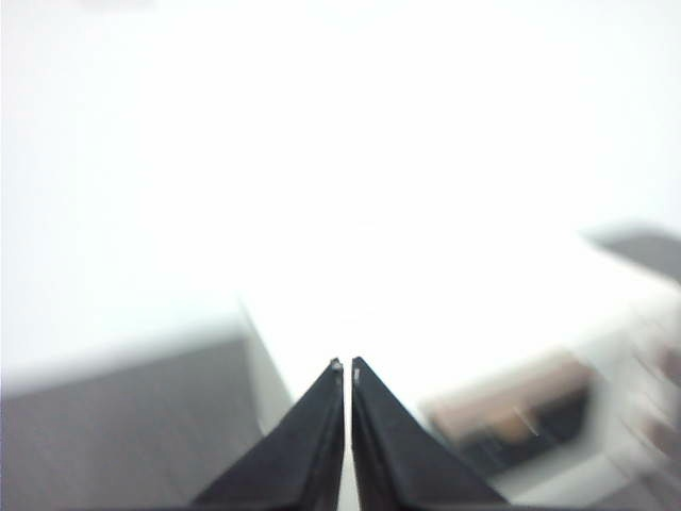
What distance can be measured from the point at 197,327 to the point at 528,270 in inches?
19.58

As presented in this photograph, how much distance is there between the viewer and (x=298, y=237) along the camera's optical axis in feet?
2.439

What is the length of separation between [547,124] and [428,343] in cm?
60.2

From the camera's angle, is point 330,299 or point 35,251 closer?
point 330,299

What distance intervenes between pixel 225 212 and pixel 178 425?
0.287 meters

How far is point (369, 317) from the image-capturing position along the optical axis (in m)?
0.414

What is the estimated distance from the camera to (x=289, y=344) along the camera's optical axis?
0.383 metres

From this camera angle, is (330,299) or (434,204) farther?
(434,204)

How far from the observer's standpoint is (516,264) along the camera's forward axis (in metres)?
0.488

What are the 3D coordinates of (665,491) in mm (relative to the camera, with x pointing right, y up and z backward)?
(324, -240, -491)

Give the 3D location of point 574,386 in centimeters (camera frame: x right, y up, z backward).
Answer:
(16.5, -9.6, -35.5)

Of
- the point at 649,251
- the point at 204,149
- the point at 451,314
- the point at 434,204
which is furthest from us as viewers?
the point at 649,251

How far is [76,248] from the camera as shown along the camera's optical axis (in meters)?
0.639

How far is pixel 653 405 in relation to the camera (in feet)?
1.520

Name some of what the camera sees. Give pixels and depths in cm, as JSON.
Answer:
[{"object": "oven", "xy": [447, 318], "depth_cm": 40.6}]

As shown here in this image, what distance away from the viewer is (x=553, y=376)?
1.170ft

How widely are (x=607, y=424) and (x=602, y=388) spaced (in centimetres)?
5.1

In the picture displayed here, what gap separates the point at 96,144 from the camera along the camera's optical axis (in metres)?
0.600
